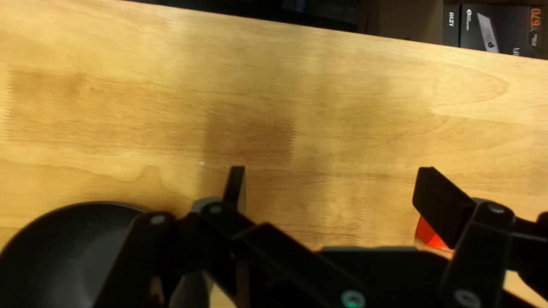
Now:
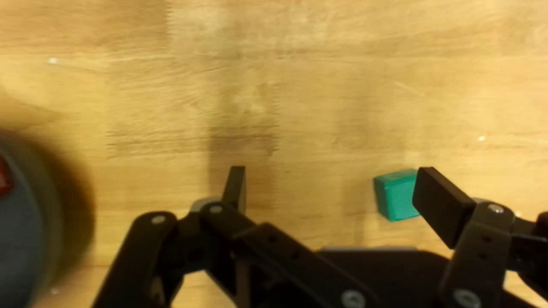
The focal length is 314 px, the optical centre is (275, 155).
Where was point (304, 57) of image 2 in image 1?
[391, 184]
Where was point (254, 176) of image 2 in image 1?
hidden
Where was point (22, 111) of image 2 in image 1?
[172, 200]
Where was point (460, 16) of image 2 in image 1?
[509, 166]
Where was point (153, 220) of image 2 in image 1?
on the gripper
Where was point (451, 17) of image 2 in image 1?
[501, 166]
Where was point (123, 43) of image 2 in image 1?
[258, 158]
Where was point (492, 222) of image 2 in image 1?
on the gripper
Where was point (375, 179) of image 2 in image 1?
hidden
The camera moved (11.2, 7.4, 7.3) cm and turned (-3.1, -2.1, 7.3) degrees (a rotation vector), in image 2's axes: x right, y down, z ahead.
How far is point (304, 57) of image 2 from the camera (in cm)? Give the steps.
Match in image 1: (391, 184)
Lens distortion: small
Corrected for the turn = (391, 184) rotated by (3.1, 2.1, -7.3) degrees = (406, 151)
Disparity in x = 406 - 304 = 102 px
Pixels from centre = 406 - 275 = 131 px
Depth = (focal length · move right - pixels from centre · move ahead) / disparity = (314 · 11.2 - 131 · 7.3) / 102 = (3516.8 - 956.3) / 102 = 2560.5 / 102 = 25.1 cm
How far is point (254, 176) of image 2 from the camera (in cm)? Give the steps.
Match in image 1: hidden, so can't triangulate
Depth by eye ≈ 25.8 cm
